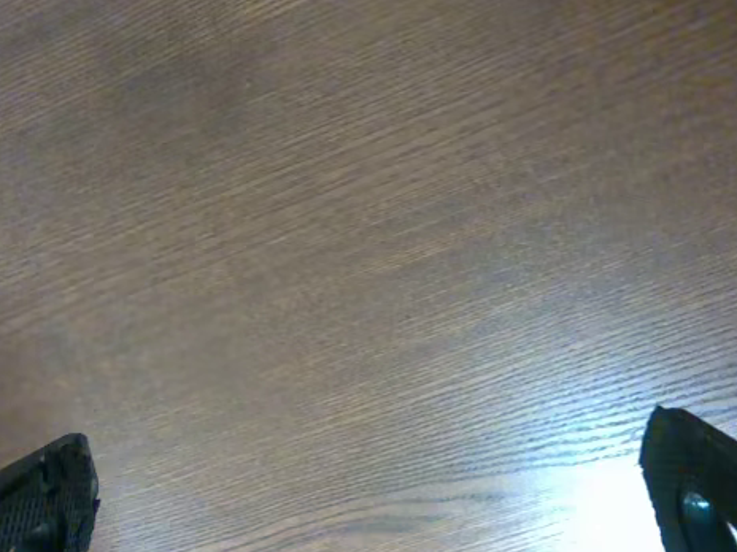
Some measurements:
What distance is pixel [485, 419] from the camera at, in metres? The camera is 0.272 m from pixel [485, 419].
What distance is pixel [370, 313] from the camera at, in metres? The camera is 0.267 m from pixel [370, 313].
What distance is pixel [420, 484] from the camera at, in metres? The camera is 0.276 m from pixel [420, 484].
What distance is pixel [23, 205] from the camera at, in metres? The camera is 0.263 m from pixel [23, 205].
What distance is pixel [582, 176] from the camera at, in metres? The camera is 0.260 m from pixel [582, 176].
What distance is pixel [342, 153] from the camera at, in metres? The camera is 0.260 m from pixel [342, 153].
